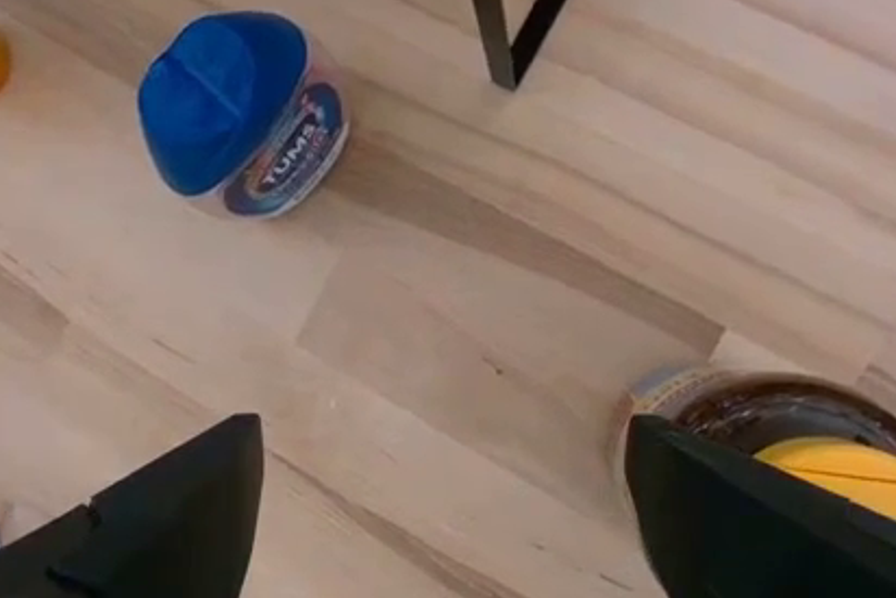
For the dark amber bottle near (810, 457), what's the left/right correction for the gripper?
Around 7.9 cm to the right.
